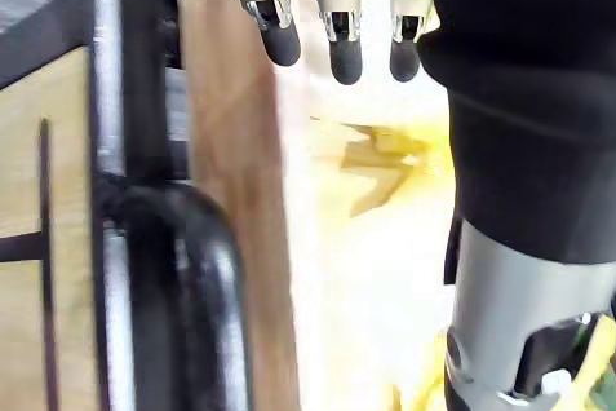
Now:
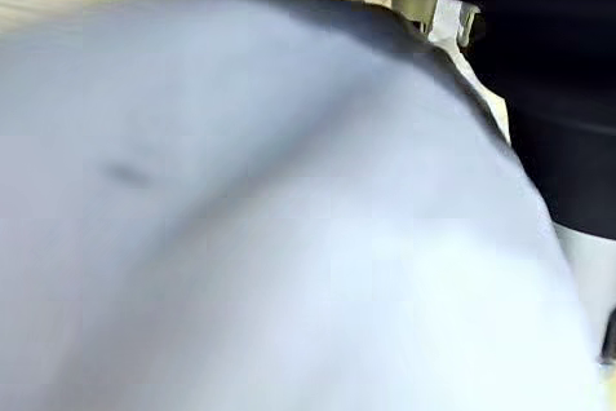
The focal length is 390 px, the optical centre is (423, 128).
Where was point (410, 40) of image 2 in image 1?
on the gripper
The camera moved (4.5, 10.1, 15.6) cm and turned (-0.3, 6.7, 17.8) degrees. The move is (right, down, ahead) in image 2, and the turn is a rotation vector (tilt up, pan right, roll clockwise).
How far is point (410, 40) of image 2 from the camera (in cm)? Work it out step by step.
Same point in image 1: it moves with the camera, so can't triangulate
Depth ≈ 9.8 cm
